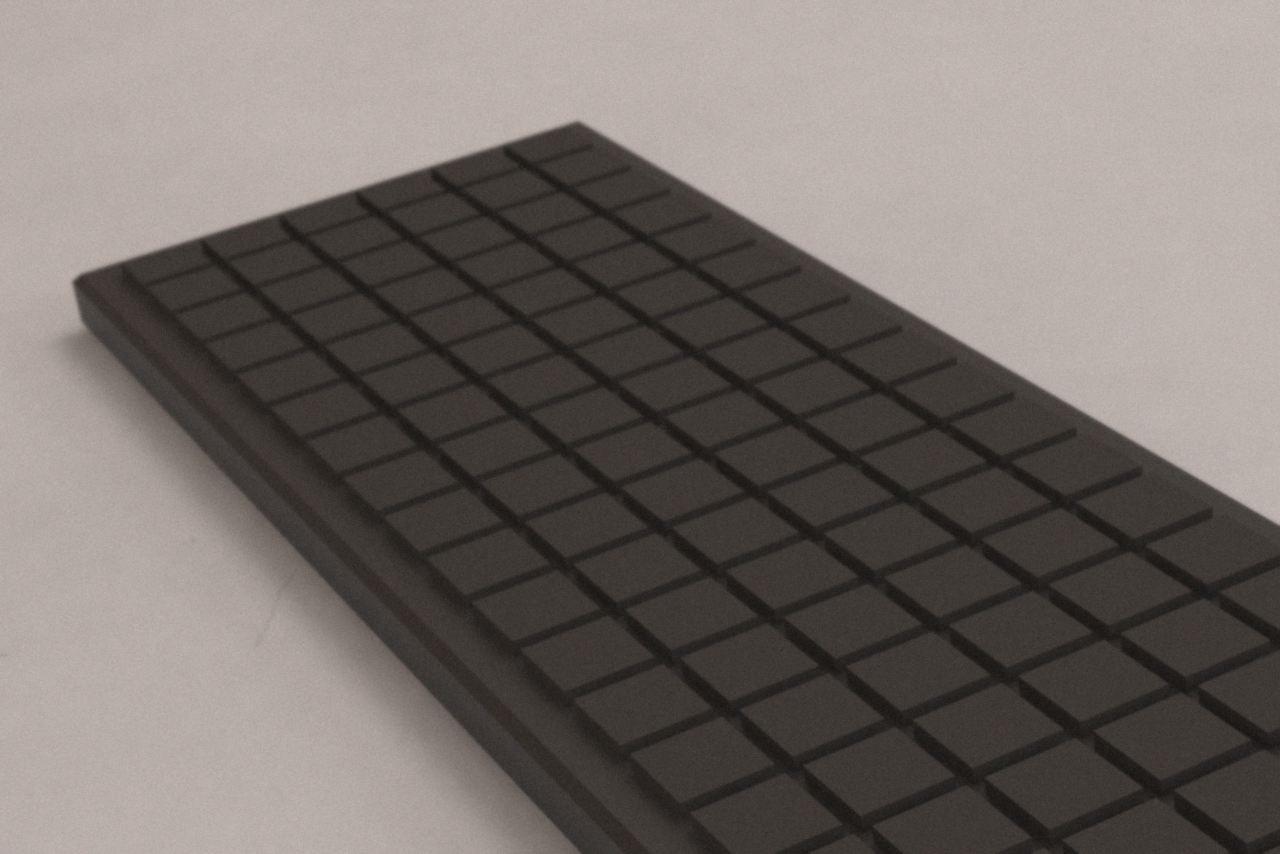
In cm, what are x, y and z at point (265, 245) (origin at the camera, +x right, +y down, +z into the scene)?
(-8.3, -4.0, 61.2)

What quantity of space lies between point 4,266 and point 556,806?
0.299 meters

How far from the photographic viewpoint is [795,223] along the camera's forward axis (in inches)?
24.70

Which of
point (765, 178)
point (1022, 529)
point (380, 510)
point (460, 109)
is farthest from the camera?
point (460, 109)

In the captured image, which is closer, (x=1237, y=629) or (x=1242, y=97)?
(x=1237, y=629)

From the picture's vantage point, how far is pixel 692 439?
502mm

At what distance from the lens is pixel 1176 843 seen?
1.233 feet

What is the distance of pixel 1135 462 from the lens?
472 millimetres

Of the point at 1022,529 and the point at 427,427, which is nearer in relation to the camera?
the point at 1022,529

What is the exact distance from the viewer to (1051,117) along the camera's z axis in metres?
0.665

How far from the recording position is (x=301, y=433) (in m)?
0.525

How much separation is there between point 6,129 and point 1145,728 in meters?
0.451

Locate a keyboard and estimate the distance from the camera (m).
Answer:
(719,521), 0.473 m

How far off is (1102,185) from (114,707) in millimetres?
265

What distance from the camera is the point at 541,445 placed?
0.507m

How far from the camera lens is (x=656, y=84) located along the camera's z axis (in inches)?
28.40

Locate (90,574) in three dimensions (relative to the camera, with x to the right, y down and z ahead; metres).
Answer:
(-0.104, 0.028, 0.521)

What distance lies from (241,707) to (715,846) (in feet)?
0.369
